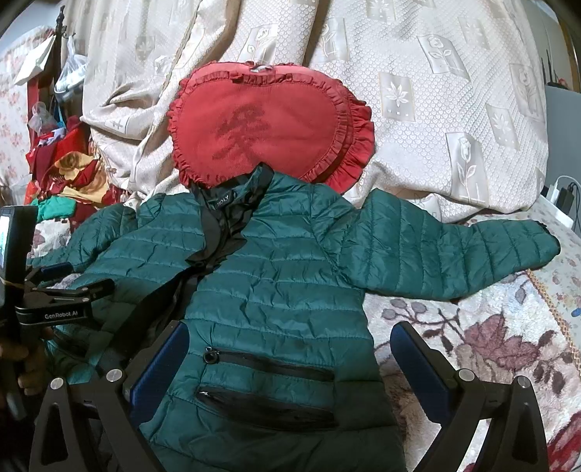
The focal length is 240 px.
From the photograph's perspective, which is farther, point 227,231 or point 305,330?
point 227,231

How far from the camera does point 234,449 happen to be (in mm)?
115

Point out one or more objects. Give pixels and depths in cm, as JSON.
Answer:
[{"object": "floral bedspread", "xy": [479, 330], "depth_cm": 24.4}]

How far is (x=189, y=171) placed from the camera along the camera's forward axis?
0.48 meters

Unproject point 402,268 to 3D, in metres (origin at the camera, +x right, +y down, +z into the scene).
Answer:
(0.157, 0.043, 0.309)

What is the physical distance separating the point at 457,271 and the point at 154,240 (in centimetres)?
51.5

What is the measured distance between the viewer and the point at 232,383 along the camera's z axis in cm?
16.7

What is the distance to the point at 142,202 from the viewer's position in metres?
0.53

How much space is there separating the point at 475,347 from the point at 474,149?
418 millimetres

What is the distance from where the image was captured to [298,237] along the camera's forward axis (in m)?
0.39

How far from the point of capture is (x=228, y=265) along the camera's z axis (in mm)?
331

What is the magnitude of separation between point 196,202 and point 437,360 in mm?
496

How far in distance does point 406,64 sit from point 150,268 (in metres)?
0.71

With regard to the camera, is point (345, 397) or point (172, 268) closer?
point (345, 397)

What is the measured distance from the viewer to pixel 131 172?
523 millimetres

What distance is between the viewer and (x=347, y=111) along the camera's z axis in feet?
1.35

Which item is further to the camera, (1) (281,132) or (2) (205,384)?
(1) (281,132)

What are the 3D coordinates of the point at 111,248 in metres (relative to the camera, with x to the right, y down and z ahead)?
(-0.329, 0.016, 0.350)
